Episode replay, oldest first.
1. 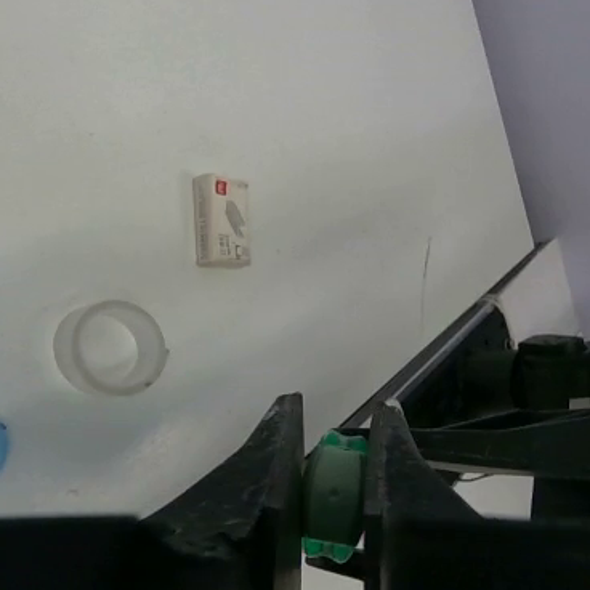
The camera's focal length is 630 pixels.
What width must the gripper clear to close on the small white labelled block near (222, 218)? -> approx. 3.3 centimeters
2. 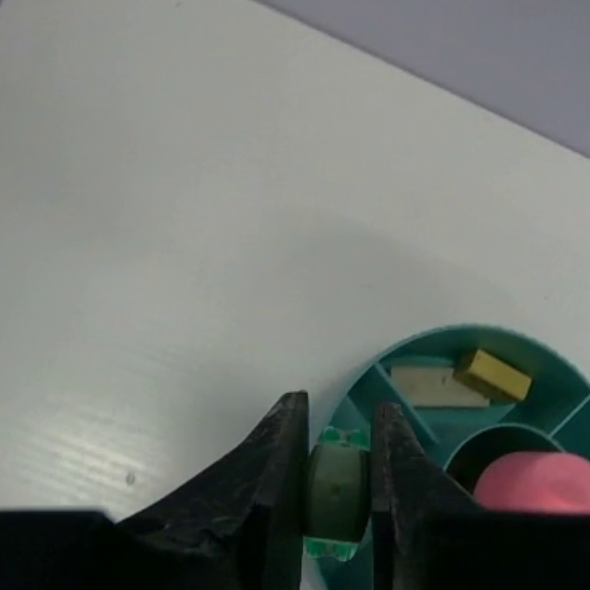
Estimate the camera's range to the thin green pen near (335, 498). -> approx. 11.6 centimeters
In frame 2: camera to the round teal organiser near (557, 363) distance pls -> approx. 28.6 centimeters
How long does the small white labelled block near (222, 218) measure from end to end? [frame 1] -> approx. 5.5 centimeters
